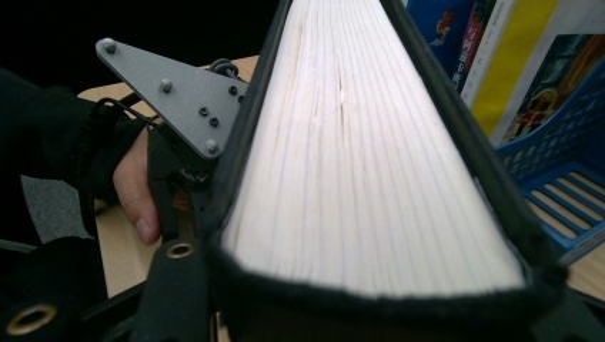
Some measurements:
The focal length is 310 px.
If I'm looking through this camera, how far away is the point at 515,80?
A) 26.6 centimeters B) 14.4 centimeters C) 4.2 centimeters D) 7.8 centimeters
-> A) 26.6 centimeters
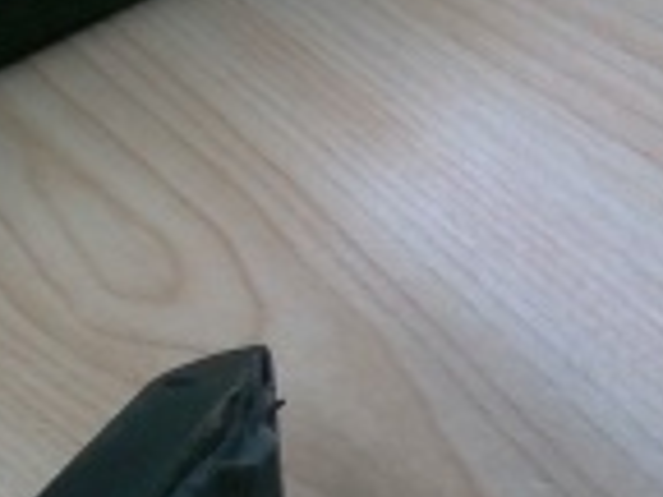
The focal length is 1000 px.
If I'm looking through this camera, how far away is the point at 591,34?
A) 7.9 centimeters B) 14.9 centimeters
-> B) 14.9 centimeters
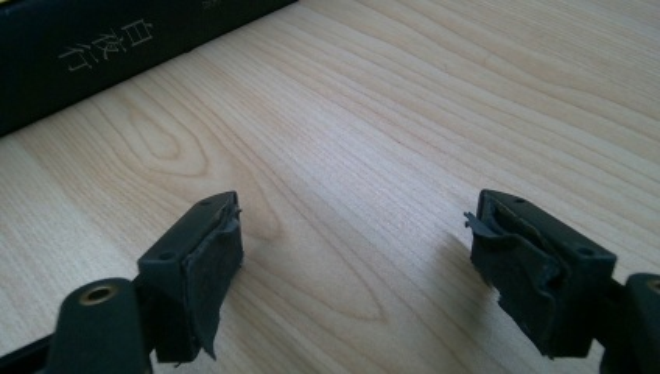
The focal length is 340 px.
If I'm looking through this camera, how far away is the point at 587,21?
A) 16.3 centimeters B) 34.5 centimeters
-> A) 16.3 centimeters
